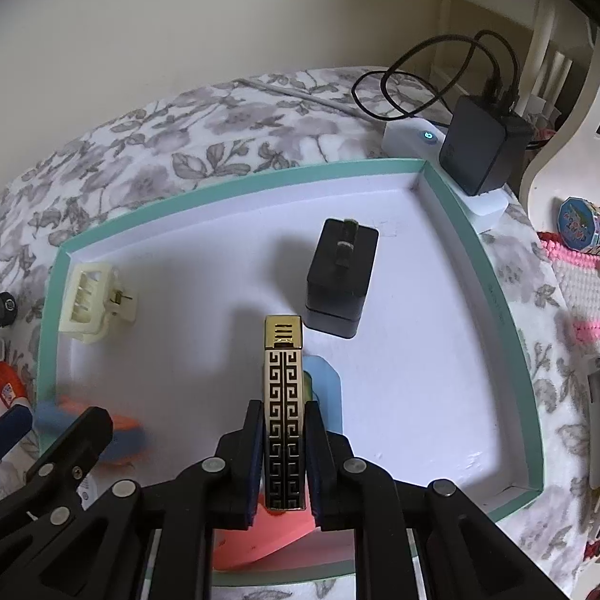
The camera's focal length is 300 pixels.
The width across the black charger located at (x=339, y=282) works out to 2.6 cm.
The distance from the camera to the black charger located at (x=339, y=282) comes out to 12.1 cm.
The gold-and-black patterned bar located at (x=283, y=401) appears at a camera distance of 11.1 cm.
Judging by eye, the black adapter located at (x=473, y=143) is 12.6 cm from the camera.
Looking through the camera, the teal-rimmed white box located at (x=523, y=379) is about 12.1 cm away.
